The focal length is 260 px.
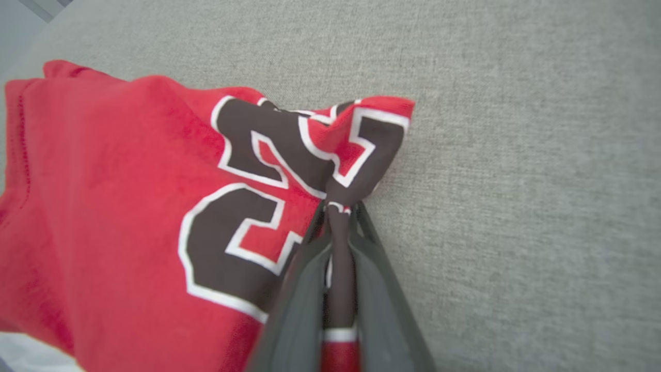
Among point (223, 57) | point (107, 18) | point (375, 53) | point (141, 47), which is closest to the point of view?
point (375, 53)

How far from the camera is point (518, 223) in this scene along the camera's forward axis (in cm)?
8.5

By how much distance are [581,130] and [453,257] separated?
0.218 ft

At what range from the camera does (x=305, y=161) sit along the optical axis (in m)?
0.087

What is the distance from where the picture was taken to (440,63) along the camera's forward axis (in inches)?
4.53

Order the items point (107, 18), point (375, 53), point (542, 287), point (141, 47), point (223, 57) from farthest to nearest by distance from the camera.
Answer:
point (107, 18) > point (141, 47) > point (223, 57) > point (375, 53) > point (542, 287)

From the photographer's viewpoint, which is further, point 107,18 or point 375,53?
point 107,18

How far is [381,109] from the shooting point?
7.5 centimetres

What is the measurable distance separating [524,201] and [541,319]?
0.038m

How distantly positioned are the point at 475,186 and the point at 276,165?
73 mm

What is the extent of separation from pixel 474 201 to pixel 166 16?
269mm

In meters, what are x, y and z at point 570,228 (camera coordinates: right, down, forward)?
(0.079, 0.015, 0.081)

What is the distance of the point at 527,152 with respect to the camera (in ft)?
0.302

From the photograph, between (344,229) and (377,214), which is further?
(377,214)

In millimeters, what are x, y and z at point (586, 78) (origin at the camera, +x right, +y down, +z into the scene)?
(101, -41, 96)

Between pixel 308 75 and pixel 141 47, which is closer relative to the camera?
pixel 308 75

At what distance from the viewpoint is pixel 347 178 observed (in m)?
0.083

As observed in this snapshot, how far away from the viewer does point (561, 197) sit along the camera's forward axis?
0.276ft

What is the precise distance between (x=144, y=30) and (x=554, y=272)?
309 millimetres

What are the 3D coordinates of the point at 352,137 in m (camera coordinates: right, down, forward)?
(0.007, -0.014, 0.080)

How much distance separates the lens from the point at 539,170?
0.292 ft

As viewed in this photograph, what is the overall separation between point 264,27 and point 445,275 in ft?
0.558

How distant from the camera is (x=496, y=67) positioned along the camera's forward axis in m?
0.107
